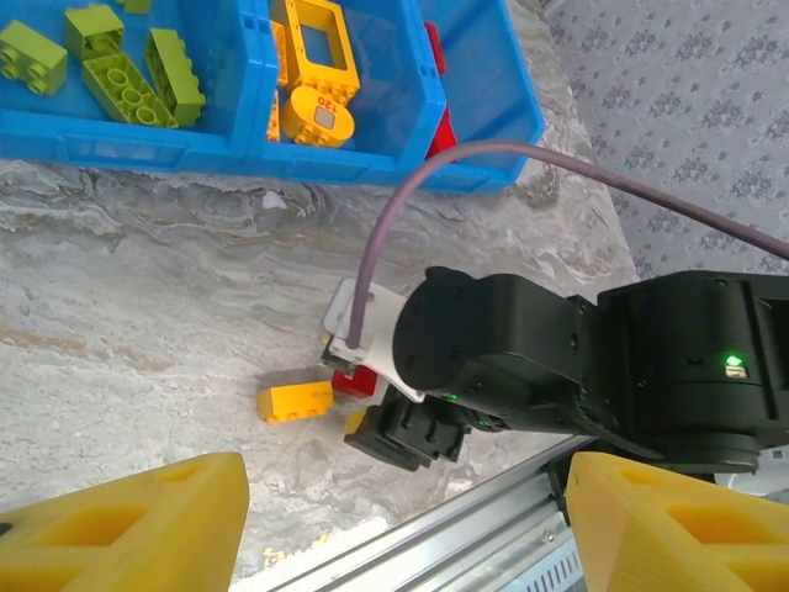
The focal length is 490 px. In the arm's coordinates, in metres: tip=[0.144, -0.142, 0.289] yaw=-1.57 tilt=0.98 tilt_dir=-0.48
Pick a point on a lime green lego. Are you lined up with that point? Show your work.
Lime green lego: pixel (176, 85)
Where the gripper would land if lowered straight down: (159, 482)
Gap right in the image ≈ -0.043 m (measured parallel to the ground, though from here the point appears right of the landing spot)
Gap up in the image ≈ 0.276 m
Image right, in the arm's axes = (cos(yaw), sin(yaw)) = (cos(-1.57), sin(-1.57)) = (0.001, -1.000)
Image up, in the arm's axes = (-sin(yaw), cos(yaw)) = (1.000, 0.001)
Move = gap right · image right + gap up · image up = -0.043 · (0.001, -1.000) + 0.276 · (1.000, 0.001) = (0.276, 0.043) m
Target = tip + move = (0.144, -0.142) + (0.276, 0.043) = (0.420, -0.099) m
Distance to move = √(0.276² + 0.043²) = 0.279 m
Lined up (within 0.02 m)? 0.279 ≥ 0.02, so no
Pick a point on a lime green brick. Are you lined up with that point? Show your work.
Lime green brick: pixel (114, 79)
Where the gripper would land if lowered straight down: (159, 482)
Gap right in the image ≈ -0.082 m
Gap up in the image ≈ 0.274 m
Image right, in the arm's axes = (cos(yaw), sin(yaw)) = (cos(-1.57), sin(-1.57)) = (0.001, -1.000)
Image up, in the arm's axes = (-sin(yaw), cos(yaw)) = (1.000, 0.001)
Move = gap right · image right + gap up · image up = -0.082 · (0.001, -1.000) + 0.274 · (1.000, 0.001) = (0.274, 0.082) m
Target = tip + move = (0.144, -0.142) + (0.274, 0.082) = (0.418, -0.060) m
Distance to move = √(0.274² + 0.082²) = 0.286 m
Lined up (within 0.02 m)? 0.286 ≥ 0.02, so no
